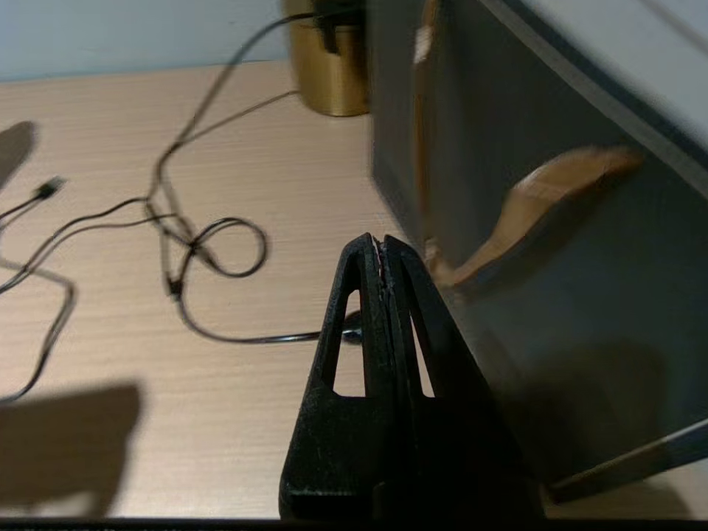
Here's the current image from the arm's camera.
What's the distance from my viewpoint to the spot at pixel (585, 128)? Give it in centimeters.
17.7 centimeters
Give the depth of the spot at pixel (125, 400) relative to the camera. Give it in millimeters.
363 millimeters
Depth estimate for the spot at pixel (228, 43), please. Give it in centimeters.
57.5 centimeters
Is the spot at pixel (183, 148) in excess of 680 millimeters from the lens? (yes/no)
no
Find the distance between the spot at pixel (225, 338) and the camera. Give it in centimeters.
39.1 centimeters
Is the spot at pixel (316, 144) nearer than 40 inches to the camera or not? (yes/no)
yes
